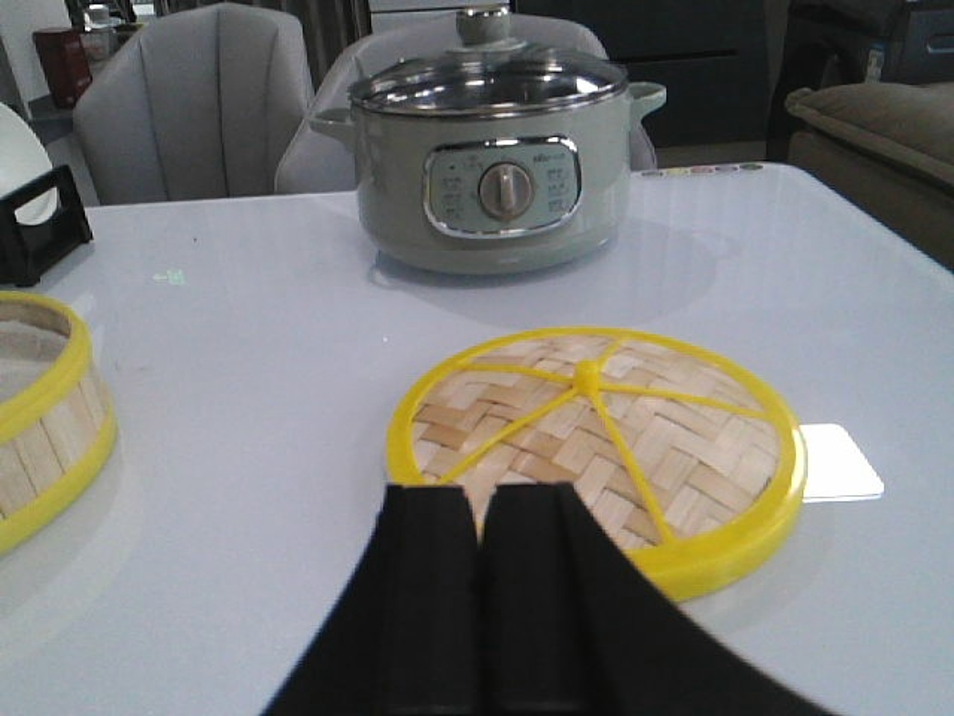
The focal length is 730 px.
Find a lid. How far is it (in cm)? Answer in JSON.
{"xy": [680, 451], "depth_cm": 35.4}
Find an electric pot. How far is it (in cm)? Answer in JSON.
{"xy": [488, 145], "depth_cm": 53.7}
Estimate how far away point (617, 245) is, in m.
0.67
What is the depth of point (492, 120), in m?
0.53
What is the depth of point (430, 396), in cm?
42.7
